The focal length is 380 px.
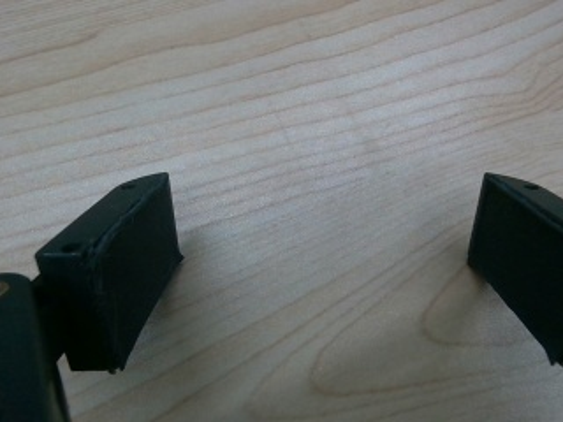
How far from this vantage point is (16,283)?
64 mm

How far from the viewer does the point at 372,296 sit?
98 mm

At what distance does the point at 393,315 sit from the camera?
0.10 m

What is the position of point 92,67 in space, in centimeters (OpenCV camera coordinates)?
(-6.3, -4.8, 13.0)

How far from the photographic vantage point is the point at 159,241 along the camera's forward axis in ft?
0.28

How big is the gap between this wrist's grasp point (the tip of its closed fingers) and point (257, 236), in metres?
0.02

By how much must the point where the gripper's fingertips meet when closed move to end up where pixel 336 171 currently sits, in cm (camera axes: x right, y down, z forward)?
(0.6, -0.7, 0.5)

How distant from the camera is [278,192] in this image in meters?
0.11

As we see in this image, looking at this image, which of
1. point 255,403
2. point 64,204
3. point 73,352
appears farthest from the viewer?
point 64,204

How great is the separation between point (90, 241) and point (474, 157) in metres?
0.10

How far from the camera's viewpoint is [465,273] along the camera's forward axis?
9.9 cm

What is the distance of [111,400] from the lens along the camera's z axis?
0.09 metres

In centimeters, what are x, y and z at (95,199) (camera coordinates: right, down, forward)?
(-5.2, -0.3, 11.1)

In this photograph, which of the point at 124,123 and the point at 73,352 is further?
the point at 124,123

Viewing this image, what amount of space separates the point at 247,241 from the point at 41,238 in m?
0.06

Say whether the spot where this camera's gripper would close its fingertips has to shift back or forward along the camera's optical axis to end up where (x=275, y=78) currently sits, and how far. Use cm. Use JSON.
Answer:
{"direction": "forward", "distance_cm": 2.0}

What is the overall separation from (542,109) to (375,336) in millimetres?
94

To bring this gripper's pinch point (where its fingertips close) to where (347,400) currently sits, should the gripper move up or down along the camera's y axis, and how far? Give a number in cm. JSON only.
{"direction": "down", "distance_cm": 4.9}

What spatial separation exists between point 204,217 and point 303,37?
0.07 meters

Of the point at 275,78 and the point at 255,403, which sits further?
the point at 275,78

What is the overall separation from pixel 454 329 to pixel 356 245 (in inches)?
1.28

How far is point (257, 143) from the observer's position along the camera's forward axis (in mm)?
117

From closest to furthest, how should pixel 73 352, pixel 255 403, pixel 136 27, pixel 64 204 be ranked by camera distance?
1. pixel 73 352
2. pixel 255 403
3. pixel 64 204
4. pixel 136 27

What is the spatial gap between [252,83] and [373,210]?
5.8 centimetres

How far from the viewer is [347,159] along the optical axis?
11.4 cm

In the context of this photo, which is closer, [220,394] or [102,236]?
[102,236]

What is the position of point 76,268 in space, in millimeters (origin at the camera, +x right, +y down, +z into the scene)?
(-32, 9, 62)
